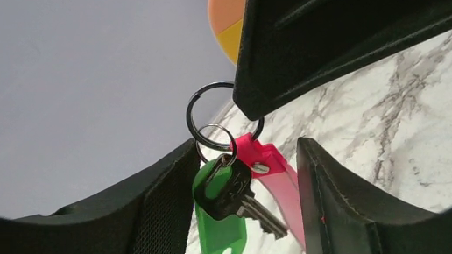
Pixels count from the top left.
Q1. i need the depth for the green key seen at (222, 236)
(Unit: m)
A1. 0.138

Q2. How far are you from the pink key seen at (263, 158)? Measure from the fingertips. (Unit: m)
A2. 0.010

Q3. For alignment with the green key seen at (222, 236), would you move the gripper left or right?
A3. left

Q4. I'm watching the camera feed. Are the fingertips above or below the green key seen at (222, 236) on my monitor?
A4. above

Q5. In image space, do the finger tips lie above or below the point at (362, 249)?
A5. above

